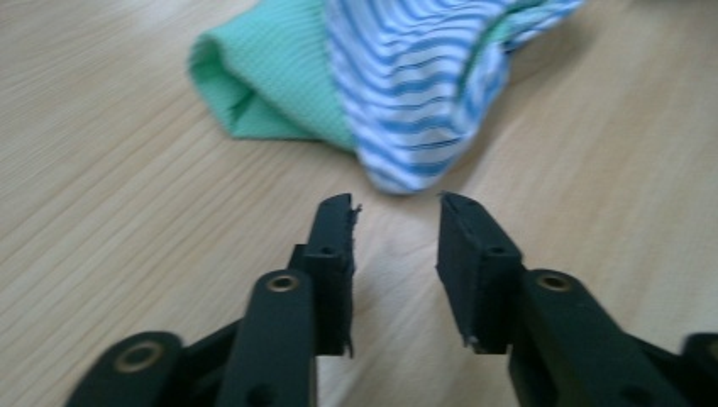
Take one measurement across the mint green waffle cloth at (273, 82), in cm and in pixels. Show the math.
Real span ≈ 5.9 cm
Edge pixels: (203, 97), (328, 71)
Apparent span = sqrt((328 - 203)^2 + (97 - 71)^2) = 128 px
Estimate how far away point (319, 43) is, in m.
0.16
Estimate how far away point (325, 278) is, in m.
0.07
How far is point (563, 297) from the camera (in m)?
0.06
